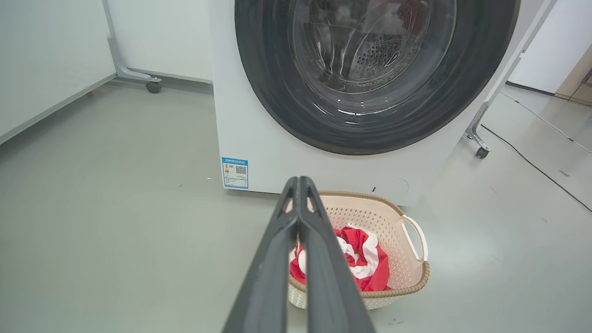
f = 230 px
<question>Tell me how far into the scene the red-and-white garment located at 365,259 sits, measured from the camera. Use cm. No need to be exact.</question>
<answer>About 55 cm.</answer>
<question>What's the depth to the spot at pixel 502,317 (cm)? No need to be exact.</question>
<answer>About 54 cm.</answer>
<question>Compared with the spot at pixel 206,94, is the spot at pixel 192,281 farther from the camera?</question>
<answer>No.</answer>
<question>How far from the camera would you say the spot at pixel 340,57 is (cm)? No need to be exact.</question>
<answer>About 49 cm.</answer>
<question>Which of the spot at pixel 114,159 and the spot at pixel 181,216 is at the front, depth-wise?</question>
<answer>The spot at pixel 181,216.</answer>
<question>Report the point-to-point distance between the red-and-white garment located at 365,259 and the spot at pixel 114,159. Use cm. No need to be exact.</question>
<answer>About 83 cm.</answer>
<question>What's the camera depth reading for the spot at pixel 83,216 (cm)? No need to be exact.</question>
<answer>About 55 cm.</answer>
